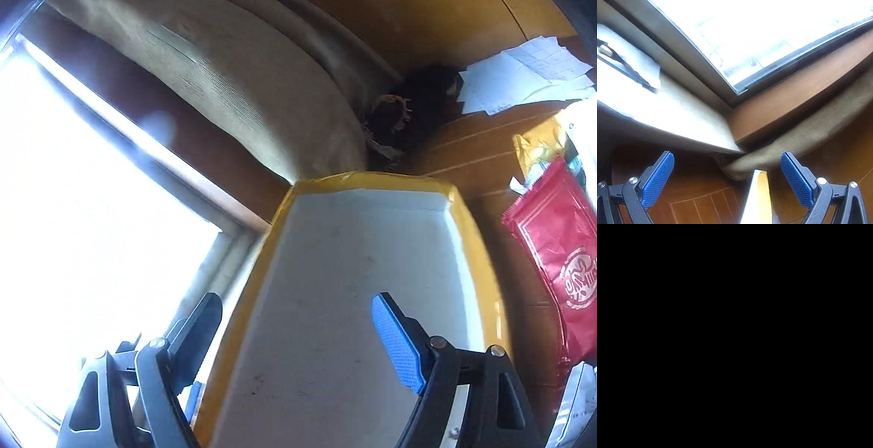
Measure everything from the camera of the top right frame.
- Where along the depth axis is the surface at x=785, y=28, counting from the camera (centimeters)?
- 37.5 centimeters
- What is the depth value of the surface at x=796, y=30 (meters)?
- 0.389 meters
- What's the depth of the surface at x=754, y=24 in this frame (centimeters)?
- 34.3 centimeters
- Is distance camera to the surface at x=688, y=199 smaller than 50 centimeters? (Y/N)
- Y
